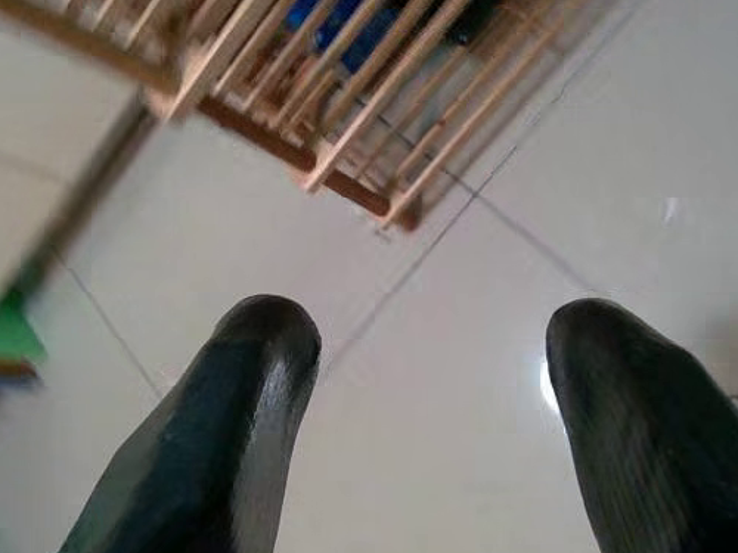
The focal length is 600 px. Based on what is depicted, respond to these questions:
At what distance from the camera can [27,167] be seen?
0.888m

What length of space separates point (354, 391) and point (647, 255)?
395mm

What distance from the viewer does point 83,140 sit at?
917mm

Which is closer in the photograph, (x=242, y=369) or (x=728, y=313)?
(x=242, y=369)

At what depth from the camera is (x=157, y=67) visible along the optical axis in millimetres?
384

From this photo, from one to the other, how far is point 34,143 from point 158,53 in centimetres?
59.5

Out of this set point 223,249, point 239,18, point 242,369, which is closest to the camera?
point 242,369

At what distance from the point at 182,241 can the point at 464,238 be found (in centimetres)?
44.0

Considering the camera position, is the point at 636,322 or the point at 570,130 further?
the point at 570,130

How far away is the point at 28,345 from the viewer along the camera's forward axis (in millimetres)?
1023

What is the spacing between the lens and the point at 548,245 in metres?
0.696

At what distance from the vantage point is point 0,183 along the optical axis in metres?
0.880

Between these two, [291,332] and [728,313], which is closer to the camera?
[291,332]

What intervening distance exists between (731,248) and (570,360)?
24.47 inches

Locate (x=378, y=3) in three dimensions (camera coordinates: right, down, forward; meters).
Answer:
(0.010, -0.269, 0.582)

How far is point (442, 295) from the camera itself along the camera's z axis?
29.55 inches

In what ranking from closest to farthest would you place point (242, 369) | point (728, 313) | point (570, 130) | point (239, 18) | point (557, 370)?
1. point (242, 369)
2. point (557, 370)
3. point (239, 18)
4. point (728, 313)
5. point (570, 130)

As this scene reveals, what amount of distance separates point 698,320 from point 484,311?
0.761ft

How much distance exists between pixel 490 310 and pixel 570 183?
0.581ft

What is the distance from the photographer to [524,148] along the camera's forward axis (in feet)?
2.357

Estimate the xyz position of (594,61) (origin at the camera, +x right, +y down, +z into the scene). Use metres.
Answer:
(0.266, -0.254, 0.690)

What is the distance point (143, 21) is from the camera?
0.413 metres

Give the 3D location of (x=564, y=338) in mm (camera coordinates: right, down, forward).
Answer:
(32, 10, 96)
